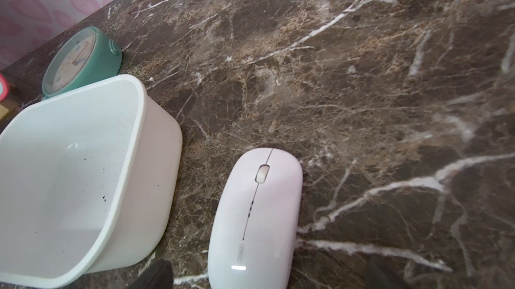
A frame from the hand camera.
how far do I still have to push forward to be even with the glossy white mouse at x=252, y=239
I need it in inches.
around 1.6 inches

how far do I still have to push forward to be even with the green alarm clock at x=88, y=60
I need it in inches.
around 10.7 inches

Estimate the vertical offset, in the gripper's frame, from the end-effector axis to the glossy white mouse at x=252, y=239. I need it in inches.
down: 1.0 inches

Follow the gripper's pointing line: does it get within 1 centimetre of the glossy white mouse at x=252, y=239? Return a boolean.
false

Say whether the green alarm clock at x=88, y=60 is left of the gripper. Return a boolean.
true

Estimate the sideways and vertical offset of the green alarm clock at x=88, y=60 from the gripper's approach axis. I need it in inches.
left: 10.1 inches, up: 2.0 inches

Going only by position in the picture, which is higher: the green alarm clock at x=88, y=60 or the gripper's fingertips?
the green alarm clock at x=88, y=60

